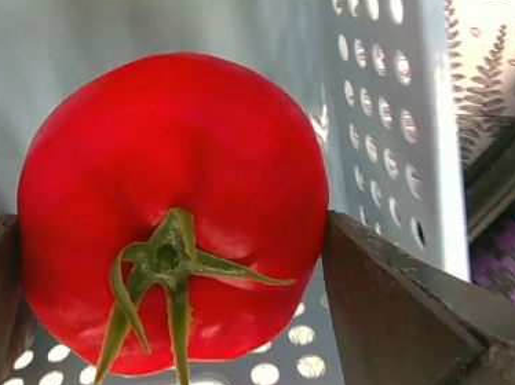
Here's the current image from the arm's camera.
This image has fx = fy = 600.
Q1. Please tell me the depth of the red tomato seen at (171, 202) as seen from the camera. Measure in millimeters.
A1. Close to 121 mm.

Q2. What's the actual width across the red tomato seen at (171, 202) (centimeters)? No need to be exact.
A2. Probably around 7 cm.

